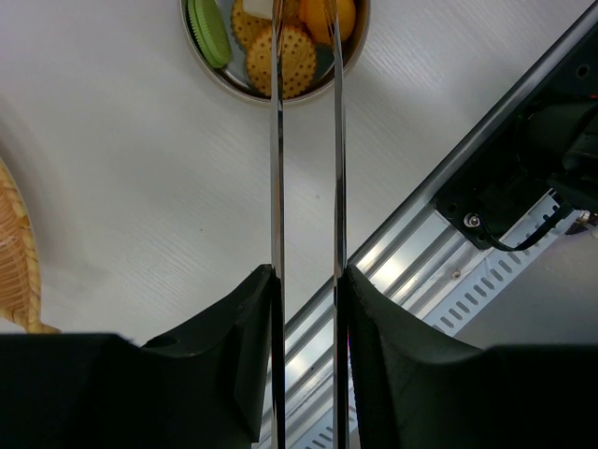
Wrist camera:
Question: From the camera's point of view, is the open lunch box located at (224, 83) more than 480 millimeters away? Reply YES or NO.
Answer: NO

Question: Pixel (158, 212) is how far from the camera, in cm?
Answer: 29.5 centimeters

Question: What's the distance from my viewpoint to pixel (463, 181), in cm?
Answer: 29.9 centimeters

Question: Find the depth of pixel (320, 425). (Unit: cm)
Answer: 37.9 centimeters

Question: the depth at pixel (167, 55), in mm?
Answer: 259 millimeters

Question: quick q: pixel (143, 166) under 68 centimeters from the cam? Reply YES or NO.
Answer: YES

